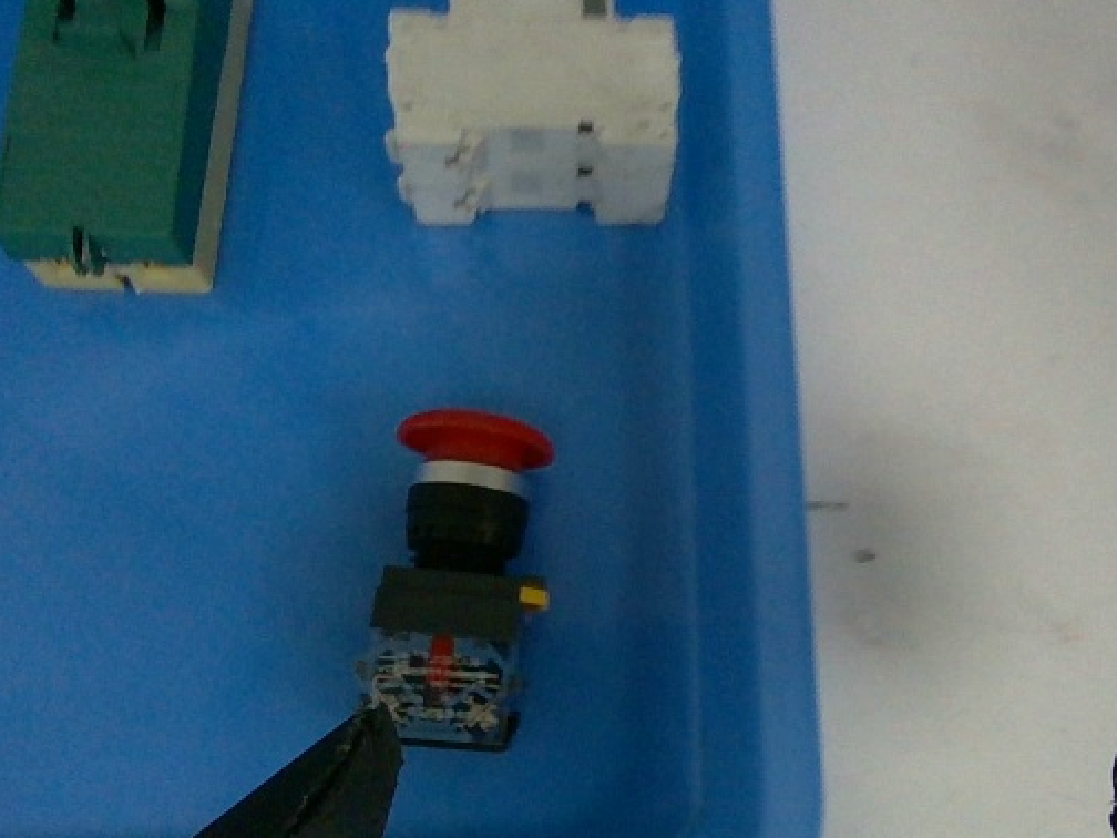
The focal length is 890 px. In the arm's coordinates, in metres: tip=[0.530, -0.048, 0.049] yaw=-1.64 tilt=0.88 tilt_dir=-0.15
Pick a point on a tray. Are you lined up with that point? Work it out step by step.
Tray: at (785, 544)
Going straight down, the gripper lands at: (637, 789)
Offset right in the image ≈ 0.032 m
Offset up in the image ≈ 0.055 m
Image right, in the arm's axes = (cos(yaw), sin(yaw)) = (cos(-1.64), sin(-1.64)) = (-0.069, -0.998)
Image up, in the arm's axes = (-sin(yaw), cos(yaw)) = (0.998, -0.069)
Move = offset right · image right + offset up · image up = 0.032 · (-0.069, -0.998) + 0.055 · (0.998, -0.069) = (0.053, -0.036) m
Goal = tip + move = (0.530, -0.048) + (0.053, -0.036) = (0.583, -0.084) m
Distance to move = √(0.053² + (-0.036)²) = 0.064 m
Lined up (within 0.02 m)? 0.064 ≥ 0.02, so no
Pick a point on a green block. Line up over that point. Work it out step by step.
Green block: at (109, 142)
Going straight down, the gripper lands at: (637, 789)
Offset right in the image ≈ -0.140 m
Offset up in the image ≈ 0.150 m
Image right, in the arm's axes = (cos(yaw), sin(yaw)) = (cos(-1.64), sin(-1.64)) = (-0.069, -0.998)
Image up, in the arm's axes = (-sin(yaw), cos(yaw)) = (0.998, -0.069)
Move = offset right · image right + offset up · image up = -0.140 · (-0.069, -0.998) + 0.150 · (0.998, -0.069) = (0.159, 0.129) m
Goal = tip + move = (0.530, -0.048) + (0.159, 0.129) = (0.689, 0.081) m
Distance to move = √(0.159² + 0.129²) = 0.205 m
Lined up before moving (within 0.02 m)? 0.205 ≥ 0.02, so no
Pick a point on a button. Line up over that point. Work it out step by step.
Button: at (459, 588)
Going straight down, the gripper lands at: (637, 789)
Offset right in the image ≈ -0.044 m
Offset up in the image ≈ 0.040 m
Image right, in the arm's axes = (cos(yaw), sin(yaw)) = (cos(-1.64), sin(-1.64)) = (-0.069, -0.998)
Image up, in the arm's axes = (-sin(yaw), cos(yaw)) = (0.998, -0.069)
Move = offset right · image right + offset up · image up = -0.044 · (-0.069, -0.998) + 0.040 · (0.998, -0.069) = (0.043, 0.041) m
Goal = tip + move = (0.530, -0.048) + (0.043, 0.041) = (0.573, -0.007) m
Distance to move = √(0.043² + 0.041²) = 0.059 m
Lined up before moving (within 0.02 m)? 0.059 ≥ 0.02, so no
